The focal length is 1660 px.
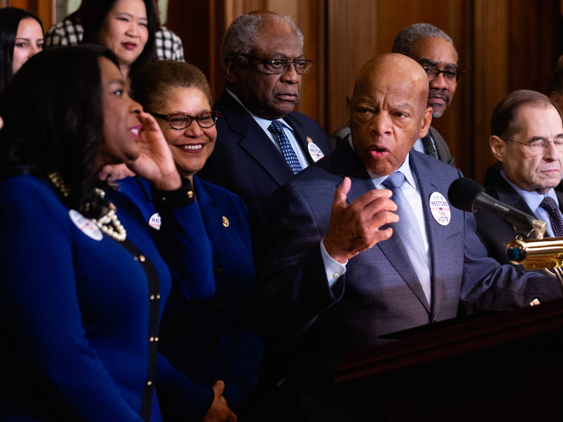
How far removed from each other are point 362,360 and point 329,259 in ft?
2.13

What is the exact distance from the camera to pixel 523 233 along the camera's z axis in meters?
3.59

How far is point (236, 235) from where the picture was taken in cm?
532

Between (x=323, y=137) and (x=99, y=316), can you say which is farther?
(x=323, y=137)

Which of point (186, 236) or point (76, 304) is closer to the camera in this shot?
point (76, 304)

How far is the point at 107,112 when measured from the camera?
3.64m

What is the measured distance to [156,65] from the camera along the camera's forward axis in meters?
5.33

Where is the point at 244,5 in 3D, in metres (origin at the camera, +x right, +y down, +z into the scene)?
(-0.19, -1.08, 8.70)

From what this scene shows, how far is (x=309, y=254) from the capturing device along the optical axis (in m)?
4.16

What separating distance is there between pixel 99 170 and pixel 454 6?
295 inches

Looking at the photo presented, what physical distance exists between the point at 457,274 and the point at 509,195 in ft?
4.02

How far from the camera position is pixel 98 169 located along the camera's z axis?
145 inches

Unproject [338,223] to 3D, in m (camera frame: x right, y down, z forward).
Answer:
(0.14, 0.03, 3.98)

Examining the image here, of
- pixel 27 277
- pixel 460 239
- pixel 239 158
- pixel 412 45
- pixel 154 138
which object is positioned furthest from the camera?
pixel 412 45

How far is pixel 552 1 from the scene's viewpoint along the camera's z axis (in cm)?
1157

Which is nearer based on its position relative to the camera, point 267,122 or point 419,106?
point 419,106

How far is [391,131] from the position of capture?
16.2ft

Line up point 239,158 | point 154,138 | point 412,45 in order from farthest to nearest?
1. point 412,45
2. point 239,158
3. point 154,138

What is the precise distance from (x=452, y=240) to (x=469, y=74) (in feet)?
20.3

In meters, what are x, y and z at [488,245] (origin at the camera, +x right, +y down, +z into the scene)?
(0.71, 0.12, 5.69)

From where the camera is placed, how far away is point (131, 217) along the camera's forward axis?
157 inches

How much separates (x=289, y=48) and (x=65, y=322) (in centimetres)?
344

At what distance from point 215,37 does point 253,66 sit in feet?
7.32
